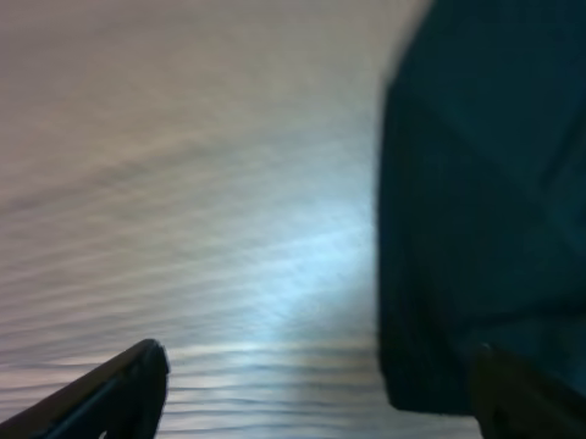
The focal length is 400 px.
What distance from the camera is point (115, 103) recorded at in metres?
0.26

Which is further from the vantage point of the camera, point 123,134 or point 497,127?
point 123,134

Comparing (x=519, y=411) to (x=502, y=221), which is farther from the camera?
(x=502, y=221)

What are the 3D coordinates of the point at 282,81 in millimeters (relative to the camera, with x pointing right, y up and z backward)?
(-6, 85, -244)

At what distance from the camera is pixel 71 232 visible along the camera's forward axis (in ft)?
0.81

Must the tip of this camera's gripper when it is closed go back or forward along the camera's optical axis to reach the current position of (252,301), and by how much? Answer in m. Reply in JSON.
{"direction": "forward", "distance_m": 0.129}

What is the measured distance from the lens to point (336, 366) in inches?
8.33

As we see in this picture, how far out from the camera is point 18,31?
0.28m

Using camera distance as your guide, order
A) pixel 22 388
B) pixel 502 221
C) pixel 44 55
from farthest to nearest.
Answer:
pixel 44 55, pixel 22 388, pixel 502 221

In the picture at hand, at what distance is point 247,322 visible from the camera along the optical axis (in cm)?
22.2

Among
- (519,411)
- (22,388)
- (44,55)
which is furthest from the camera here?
(44,55)

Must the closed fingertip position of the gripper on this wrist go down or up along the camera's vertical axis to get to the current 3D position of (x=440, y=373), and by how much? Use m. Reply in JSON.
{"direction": "down", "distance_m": 0.046}

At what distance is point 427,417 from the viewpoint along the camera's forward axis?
0.659 feet

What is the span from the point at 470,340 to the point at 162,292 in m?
0.17

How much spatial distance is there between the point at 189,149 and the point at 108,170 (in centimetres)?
5.3

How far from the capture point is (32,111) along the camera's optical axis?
0.26 metres

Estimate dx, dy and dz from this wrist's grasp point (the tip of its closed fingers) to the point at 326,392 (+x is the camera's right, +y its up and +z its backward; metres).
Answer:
(0.012, -0.058, -0.115)

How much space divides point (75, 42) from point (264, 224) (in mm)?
180

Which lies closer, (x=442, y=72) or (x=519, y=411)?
(x=519, y=411)

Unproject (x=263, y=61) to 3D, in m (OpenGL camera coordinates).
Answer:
(-0.018, 0.099, -0.248)

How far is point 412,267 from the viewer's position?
0.21 metres

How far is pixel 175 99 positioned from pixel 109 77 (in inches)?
1.90

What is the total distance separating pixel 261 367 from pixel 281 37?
0.651 feet

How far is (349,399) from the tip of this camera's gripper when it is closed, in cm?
13.1

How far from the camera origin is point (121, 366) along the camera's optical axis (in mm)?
79

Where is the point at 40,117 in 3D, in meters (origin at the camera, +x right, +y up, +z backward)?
(-0.161, 0.066, -0.262)

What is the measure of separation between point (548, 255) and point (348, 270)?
0.11 m
